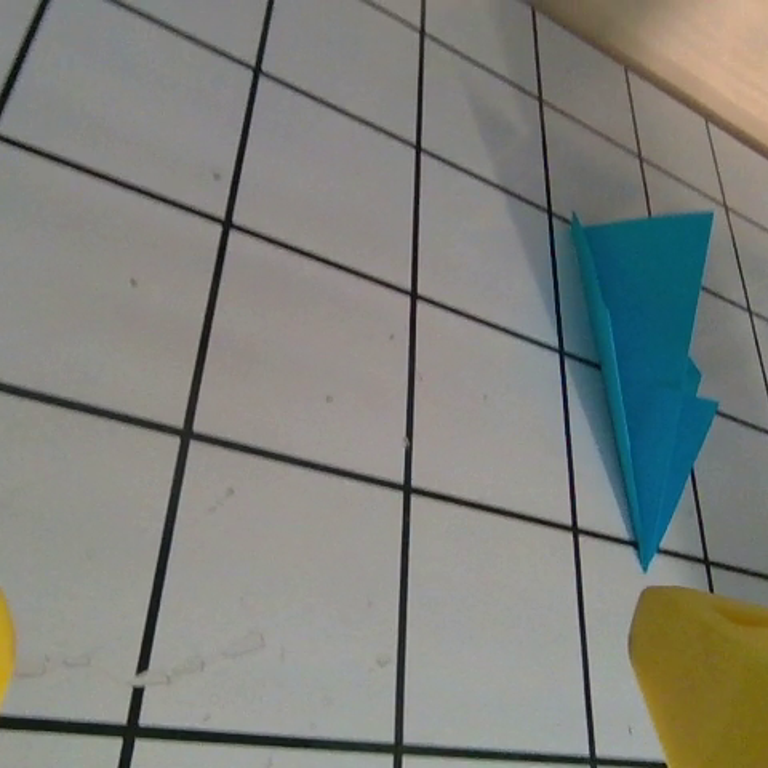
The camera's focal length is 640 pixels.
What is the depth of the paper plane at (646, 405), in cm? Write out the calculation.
Physical size ≈ 19.4 cm
Endpoints: (642, 219), (650, 561)
Size in pixels = √((650 - 642)² + (561 - 219)²) = 342 px
Distance = focal length × physical size / size in pixels = 640 × 19.4 / 342 = 36.3 cm
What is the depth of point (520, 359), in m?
0.337
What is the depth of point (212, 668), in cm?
21.4
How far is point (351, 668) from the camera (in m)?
0.236
